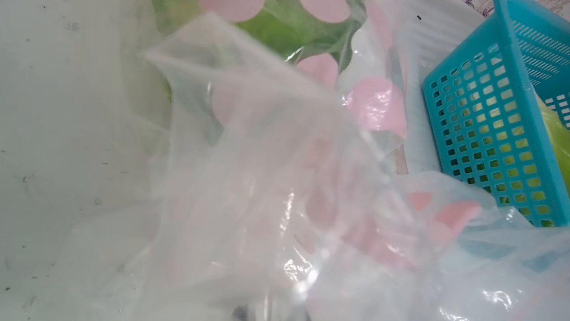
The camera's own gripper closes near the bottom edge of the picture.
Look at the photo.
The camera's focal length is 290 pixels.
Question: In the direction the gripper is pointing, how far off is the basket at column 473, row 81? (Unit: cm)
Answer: Estimated 23.2cm.

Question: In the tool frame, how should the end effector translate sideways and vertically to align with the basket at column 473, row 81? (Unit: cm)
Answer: Move 20.7cm to the right and 2.2cm up.

